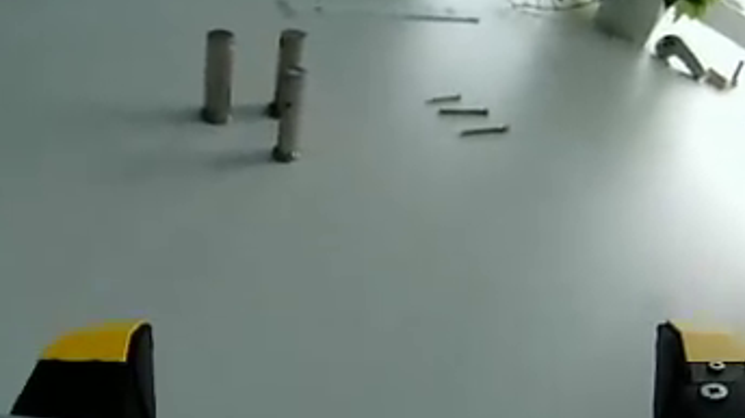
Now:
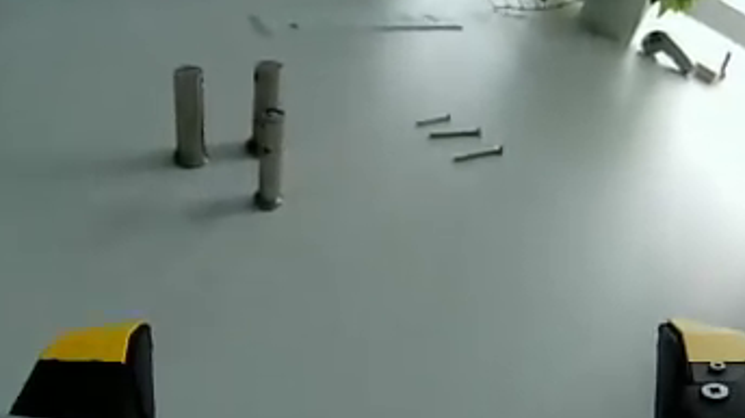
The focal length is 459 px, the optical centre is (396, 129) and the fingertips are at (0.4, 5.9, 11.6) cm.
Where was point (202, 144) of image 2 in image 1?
[228, 102]
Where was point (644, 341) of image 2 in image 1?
[645, 335]
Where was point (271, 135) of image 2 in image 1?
[293, 89]
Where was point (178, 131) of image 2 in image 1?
[206, 89]
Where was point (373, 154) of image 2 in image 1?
[388, 132]
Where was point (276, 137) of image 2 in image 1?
[297, 92]
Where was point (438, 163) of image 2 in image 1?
[449, 138]
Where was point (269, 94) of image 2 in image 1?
[293, 58]
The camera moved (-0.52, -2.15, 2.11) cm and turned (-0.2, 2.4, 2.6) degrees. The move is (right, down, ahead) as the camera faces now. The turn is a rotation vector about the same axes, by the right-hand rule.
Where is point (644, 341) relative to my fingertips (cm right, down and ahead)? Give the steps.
Same point in image 1: (645, 335)
Lens distortion: too large to triangulate
Depth by eye ≈ 23.1 cm
Right of the camera ≈ 15.3 cm
Down from the camera ≈ 13.1 cm
Offset = (right, down, depth) − fingertips = (15.3, 13.1, 23.1) − (0.4, 5.9, 11.6) = (14.9, 7.2, 11.5) cm
Would the fingertips close on that exact spot? no
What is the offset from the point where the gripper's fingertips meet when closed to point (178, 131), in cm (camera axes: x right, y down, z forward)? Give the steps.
Same point in image 1: (206, 89)
Lens distortion: large, but it has little effect on this depth
With the camera's turn undone = (206, 89) rotated by (0.2, -2.4, -2.6) degrees = (181, 96)
Shift in y = 96 − 131 = -35 px
Pixels from centre = 96 − 129 = -33 px
Depth = (focal length × move down − pixels from centre × move ahead) / shift = (459 × (-2.15) − (-33) × 2.11) / (-35) = (-986.85 − (-69.63)) / (-35) = -917.22 / (-35) = 26.2 cm
Right of the camera ≈ -13.5 cm
Down from the camera ≈ 0.1 cm
Offset = (right, down, depth) − fingertips = (-13.5, 0.1, 26.2) − (0.4, 5.9, 11.6) = (-13.9, -5.8, 14.6) cm
Would the fingertips close on that exact spot? no
